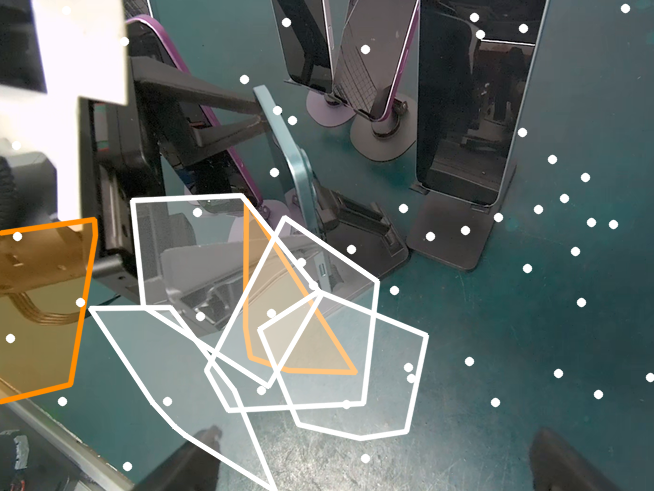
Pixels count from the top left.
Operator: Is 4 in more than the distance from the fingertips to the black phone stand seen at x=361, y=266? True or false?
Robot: false
